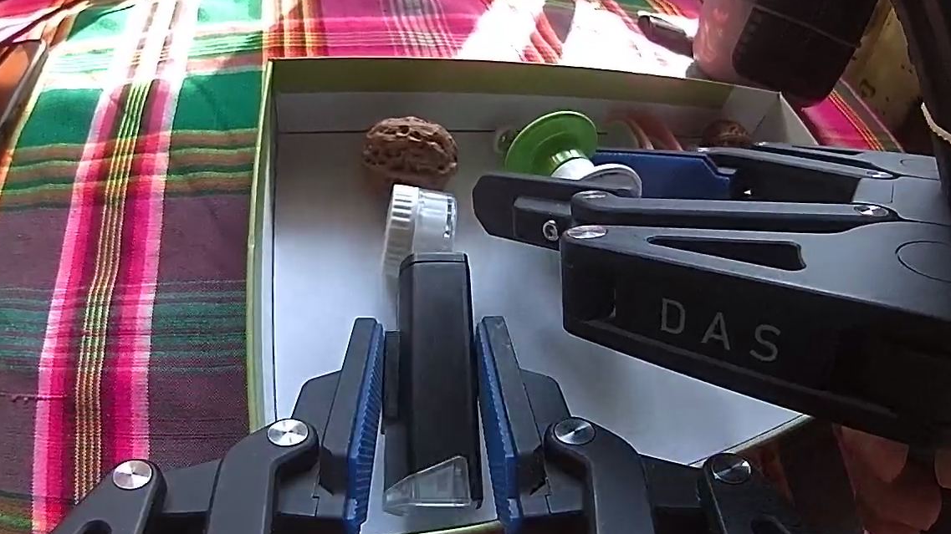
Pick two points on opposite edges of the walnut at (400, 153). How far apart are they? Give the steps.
Real span ≈ 3.1 cm
Opposite edges: (361, 155), (457, 151)
Span in the image = √((457 − 361)² + (155 − 151)²) = 96 px
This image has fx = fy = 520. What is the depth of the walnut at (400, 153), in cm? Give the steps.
Distance from the camera = focal length × real span ÷ span in the image = 520 × 3.1 ÷ 96 = 16.8 cm
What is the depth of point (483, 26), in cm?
26.4
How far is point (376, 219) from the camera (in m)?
0.171
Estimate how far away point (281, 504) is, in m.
0.066
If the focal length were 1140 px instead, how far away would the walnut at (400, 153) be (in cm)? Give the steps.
Distance from the camera = focal length × real span ÷ span in the image = 1140 × 3.1 ÷ 96 = 36.8 cm
